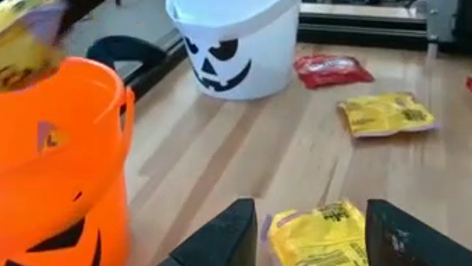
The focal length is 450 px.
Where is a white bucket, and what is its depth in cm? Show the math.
Location: (233, 13)
Opposite edges: (181, 32), (295, 32)
Span in pixels = 295 - 181 = 114 px
True span ~ 11.6 cm
Distance from the camera = focal length * true span / span in pixels = 450 * 11.6 / 114 = 45.8 cm
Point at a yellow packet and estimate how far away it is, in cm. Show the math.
Location: (387, 113)
Opposite edges: (347, 118), (427, 110)
Span in pixels = sqrt((427 - 347)**2 + (118 - 110)**2) = 80 px
True span ~ 8.1 cm
Distance from the camera = focal length * true span / span in pixels = 450 * 8.1 / 80 = 45.6 cm
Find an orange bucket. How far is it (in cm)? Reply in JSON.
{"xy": [31, 174], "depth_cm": 20.1}
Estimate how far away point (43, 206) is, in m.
0.21
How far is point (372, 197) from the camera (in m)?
0.35
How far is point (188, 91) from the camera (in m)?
0.51
